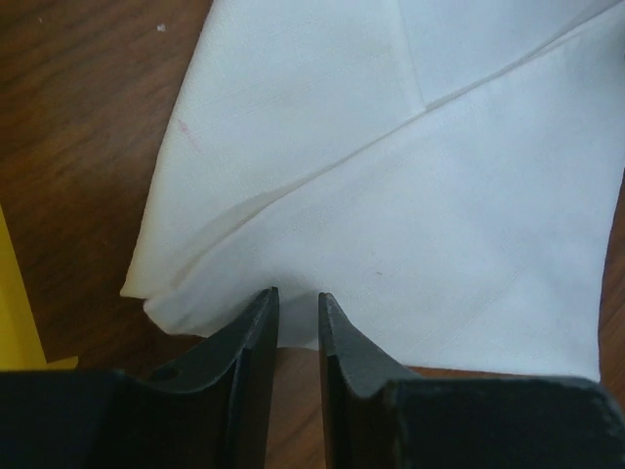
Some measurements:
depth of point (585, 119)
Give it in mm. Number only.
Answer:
218
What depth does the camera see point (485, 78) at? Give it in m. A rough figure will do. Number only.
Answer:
0.19
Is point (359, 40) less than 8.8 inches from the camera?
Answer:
yep
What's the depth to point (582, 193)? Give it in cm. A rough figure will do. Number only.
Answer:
22
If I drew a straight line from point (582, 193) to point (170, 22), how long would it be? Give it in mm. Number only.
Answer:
229
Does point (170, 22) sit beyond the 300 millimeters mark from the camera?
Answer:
nope
